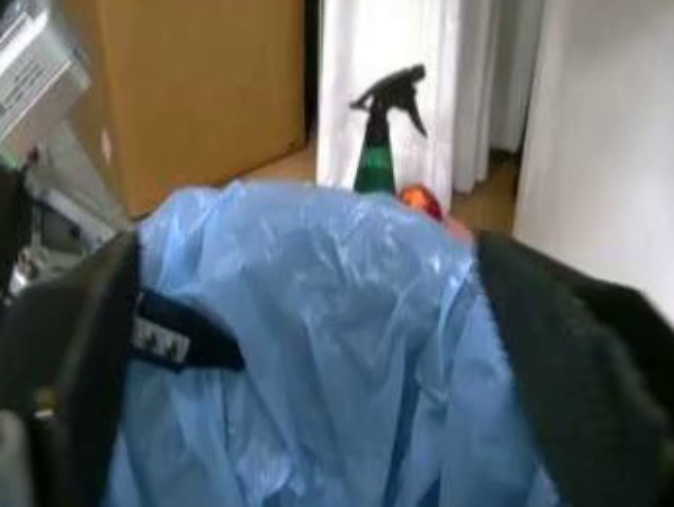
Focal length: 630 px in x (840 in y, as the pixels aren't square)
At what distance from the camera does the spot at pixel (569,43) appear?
~650 mm
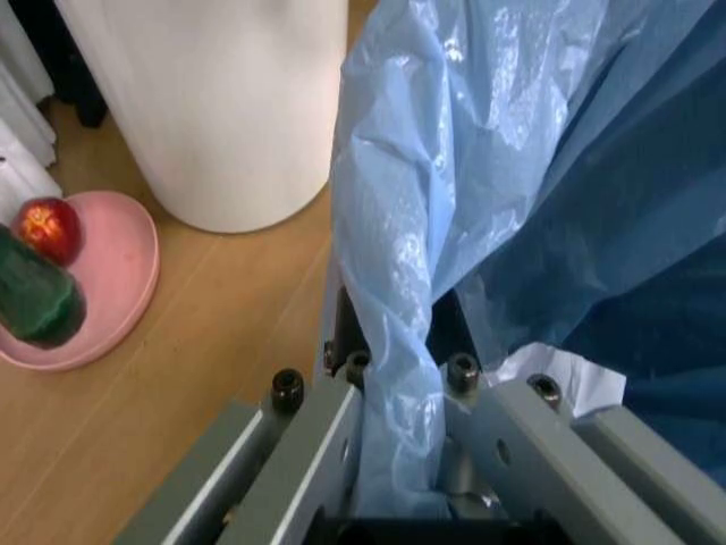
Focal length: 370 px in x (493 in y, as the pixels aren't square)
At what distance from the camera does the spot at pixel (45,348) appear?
~465 mm
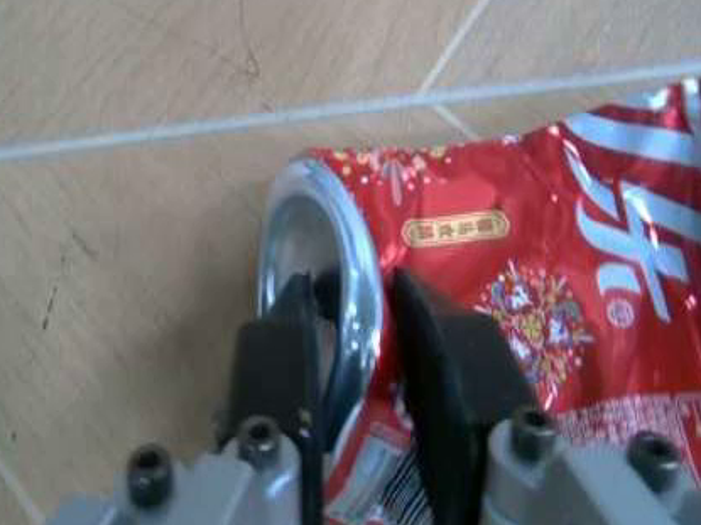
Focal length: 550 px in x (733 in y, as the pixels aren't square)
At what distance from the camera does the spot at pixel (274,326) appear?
~116 mm
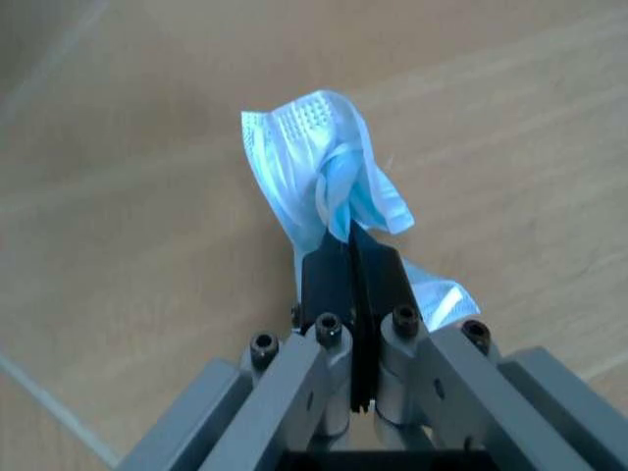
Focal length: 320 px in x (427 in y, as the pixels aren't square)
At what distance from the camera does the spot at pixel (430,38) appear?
~213 mm
